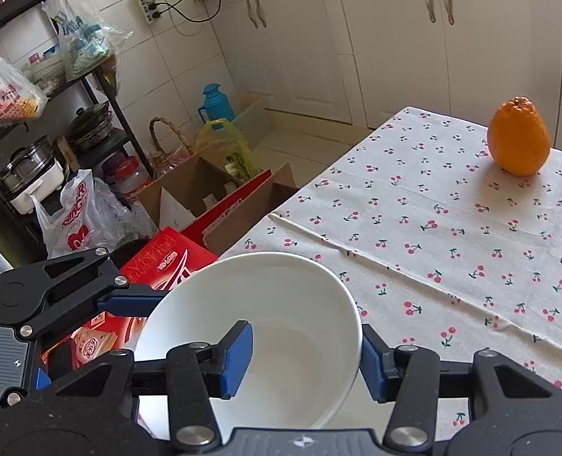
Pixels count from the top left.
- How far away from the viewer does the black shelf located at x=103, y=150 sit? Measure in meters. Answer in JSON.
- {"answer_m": 1.304}
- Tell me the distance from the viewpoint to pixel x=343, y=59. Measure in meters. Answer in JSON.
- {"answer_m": 1.261}
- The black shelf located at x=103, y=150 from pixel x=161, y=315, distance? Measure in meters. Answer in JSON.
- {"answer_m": 1.357}
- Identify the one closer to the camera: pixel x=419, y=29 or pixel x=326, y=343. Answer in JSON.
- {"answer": "pixel x=326, y=343"}
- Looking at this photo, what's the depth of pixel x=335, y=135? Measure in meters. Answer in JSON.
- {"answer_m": 1.585}
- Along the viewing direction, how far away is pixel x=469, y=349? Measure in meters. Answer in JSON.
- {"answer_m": 0.247}
